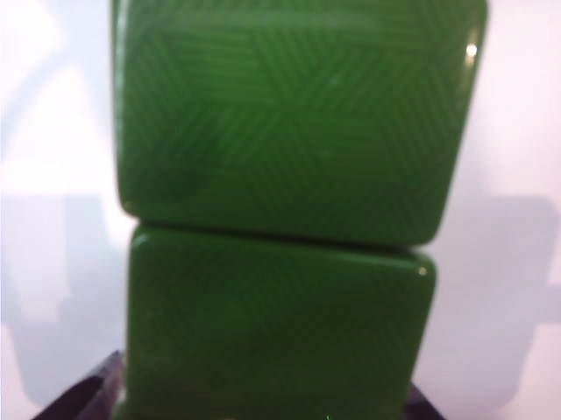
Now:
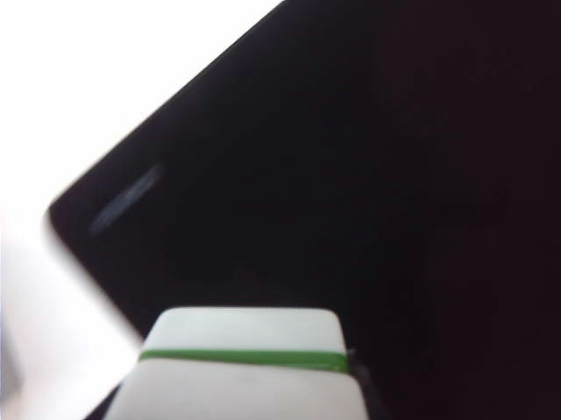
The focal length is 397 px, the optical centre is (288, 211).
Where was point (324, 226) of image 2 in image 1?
out of view
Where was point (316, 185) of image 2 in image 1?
out of view
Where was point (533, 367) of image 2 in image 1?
out of view
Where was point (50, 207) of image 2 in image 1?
out of view
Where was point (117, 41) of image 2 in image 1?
out of view
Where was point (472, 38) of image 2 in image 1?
out of view
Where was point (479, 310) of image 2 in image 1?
out of view
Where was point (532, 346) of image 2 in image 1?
out of view
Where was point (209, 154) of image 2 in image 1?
out of view
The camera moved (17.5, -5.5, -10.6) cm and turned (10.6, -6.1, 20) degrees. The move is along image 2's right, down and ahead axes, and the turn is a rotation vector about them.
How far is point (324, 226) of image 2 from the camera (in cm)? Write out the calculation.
In image 1: out of view, so can't triangulate
Estimated depth ≈ 18.7 cm
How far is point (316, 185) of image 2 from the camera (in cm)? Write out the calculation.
In image 1: out of view, so can't triangulate
Estimated depth ≈ 18.4 cm
